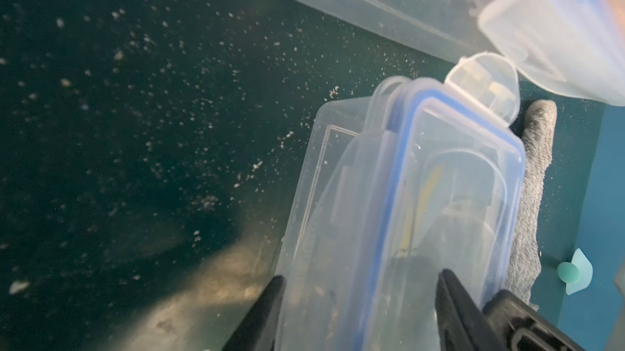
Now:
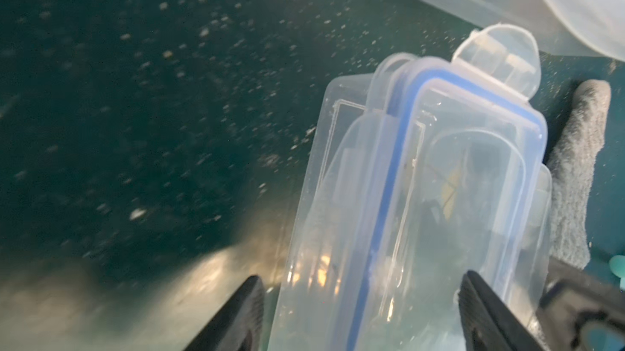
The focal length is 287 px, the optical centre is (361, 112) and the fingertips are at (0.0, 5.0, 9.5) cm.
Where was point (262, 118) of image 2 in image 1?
[196, 155]
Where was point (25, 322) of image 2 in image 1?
out of view
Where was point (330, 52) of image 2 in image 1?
[280, 77]
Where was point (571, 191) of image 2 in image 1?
[525, 207]
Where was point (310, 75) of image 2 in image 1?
[256, 103]
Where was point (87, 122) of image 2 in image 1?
out of view
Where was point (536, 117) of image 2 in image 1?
[516, 142]
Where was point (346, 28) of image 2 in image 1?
[299, 51]
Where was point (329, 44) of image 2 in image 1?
[279, 68]
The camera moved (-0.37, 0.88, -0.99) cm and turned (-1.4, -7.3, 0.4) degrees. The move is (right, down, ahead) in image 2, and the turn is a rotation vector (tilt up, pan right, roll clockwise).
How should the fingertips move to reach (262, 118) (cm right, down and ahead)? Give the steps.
In image 1: (196, 155)
Lens distortion: small
Without the rotation = (196, 155) rotated by (1.4, 7.3, -0.4) degrees = (242, 146)
Disparity in y = 146 - 118 = 28 px
Pixels from centre = 146 - 112 = 34 px
Depth = (focal length × move down - pixels from centre × move ahead) / disparity = (287 × 0.88 - 34 × (-0.99)) / 28 = (252.56 - (-33.66)) / 28 = 286.22 / 28 = 10.2 cm
Right of the camera = (x - centre x) × depth / focal length = (262 - 361) × 10.2 / 287 = -3.5 cm
Down from the camera = (y - centre y) × depth / focal length = (118 - 112) × 10.2 / 287 = 0.2 cm
From the fingertips = (right, down, depth) - fingertips = (-3.5, 0.2, 10.2) - (0.0, 5.0, 9.5) = (-3.5, -4.8, 0.7) cm
Would the fingertips close on that exact spot? no
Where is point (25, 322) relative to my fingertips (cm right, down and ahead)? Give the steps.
In image 1: out of view, so can't triangulate
Depth ≈ 7.9 cm
Right of the camera ≈ -9.4 cm
Down from the camera ≈ 5.4 cm
From the fingertips = (right, down, depth) - fingertips = (-9.4, 5.4, 7.9) - (0.0, 5.0, 9.5) = (-9.4, 0.4, -1.6) cm
Would the fingertips close on that exact spot? no
